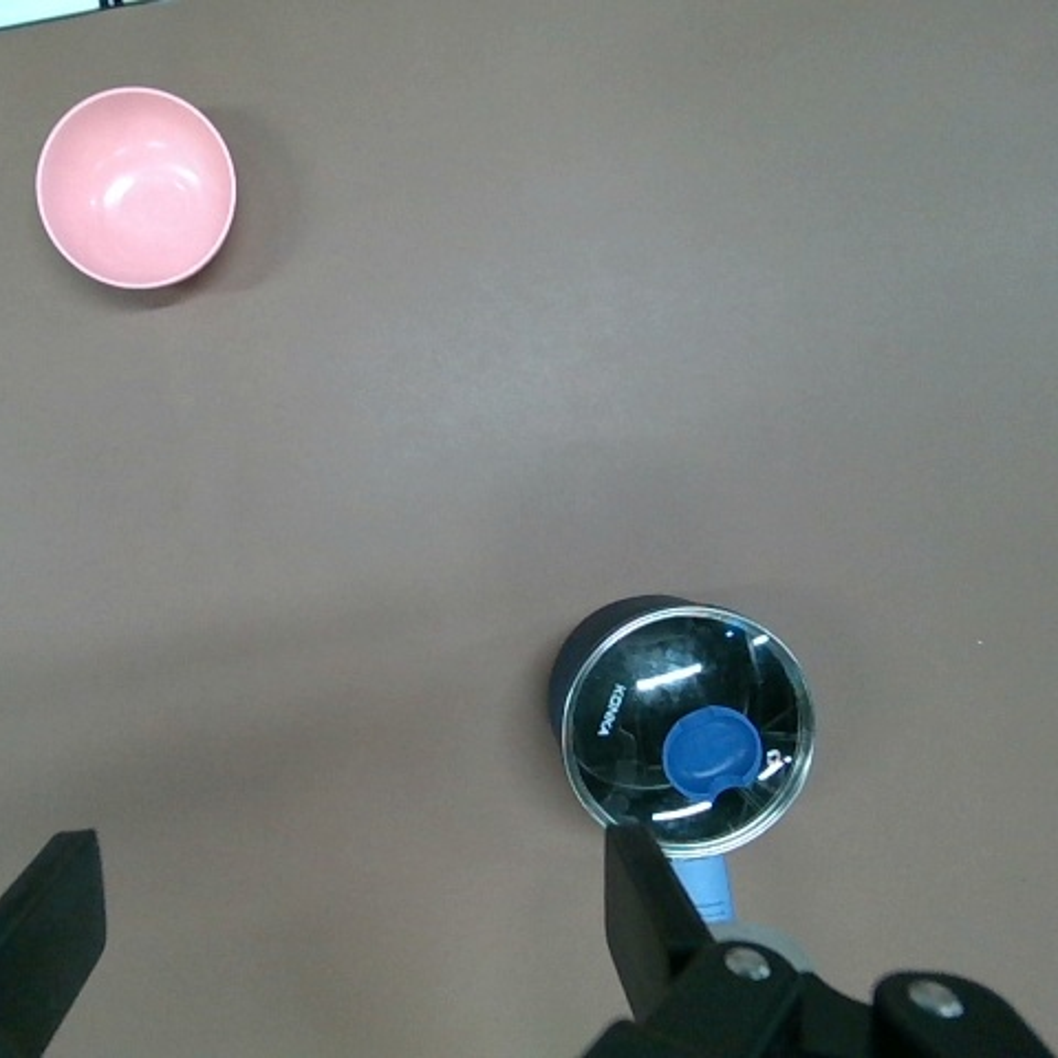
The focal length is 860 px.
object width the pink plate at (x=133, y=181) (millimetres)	138
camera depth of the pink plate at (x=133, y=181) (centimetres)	62.5
